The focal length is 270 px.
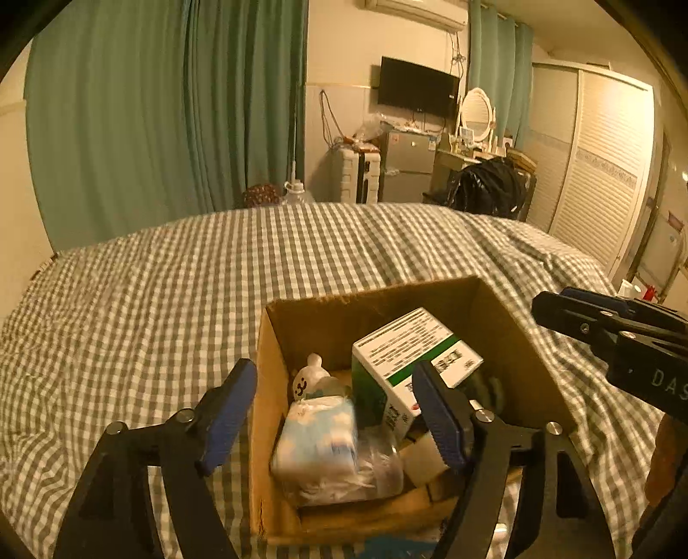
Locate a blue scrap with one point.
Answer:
(400, 548)

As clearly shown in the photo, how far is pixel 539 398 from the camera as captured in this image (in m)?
0.155

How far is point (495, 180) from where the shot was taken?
3.521ft

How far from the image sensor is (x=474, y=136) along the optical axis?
182.4cm

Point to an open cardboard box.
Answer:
[508, 327]

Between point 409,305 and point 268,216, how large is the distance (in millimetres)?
372

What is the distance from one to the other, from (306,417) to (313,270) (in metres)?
0.266

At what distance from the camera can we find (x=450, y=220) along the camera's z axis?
54.0cm

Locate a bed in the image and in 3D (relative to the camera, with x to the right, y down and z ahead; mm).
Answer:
[172,275], at (-267, -31, 383)

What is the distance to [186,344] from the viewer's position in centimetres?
30.3

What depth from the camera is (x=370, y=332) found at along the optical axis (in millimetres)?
261

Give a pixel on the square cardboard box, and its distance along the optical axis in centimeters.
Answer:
(387,301), 24.2 centimeters

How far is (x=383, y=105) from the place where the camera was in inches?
66.64

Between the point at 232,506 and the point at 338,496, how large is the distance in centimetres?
10.4

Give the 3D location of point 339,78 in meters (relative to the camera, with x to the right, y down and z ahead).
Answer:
(0.045, -1.668, 1.540)

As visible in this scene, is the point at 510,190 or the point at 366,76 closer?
the point at 510,190

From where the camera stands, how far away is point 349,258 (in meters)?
0.435

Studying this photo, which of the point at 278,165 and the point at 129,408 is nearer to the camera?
the point at 129,408

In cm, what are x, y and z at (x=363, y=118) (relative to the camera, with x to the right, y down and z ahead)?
(24.3, -139.1, 175.4)

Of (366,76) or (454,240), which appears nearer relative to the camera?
(454,240)

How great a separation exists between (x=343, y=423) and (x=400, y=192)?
190.7cm
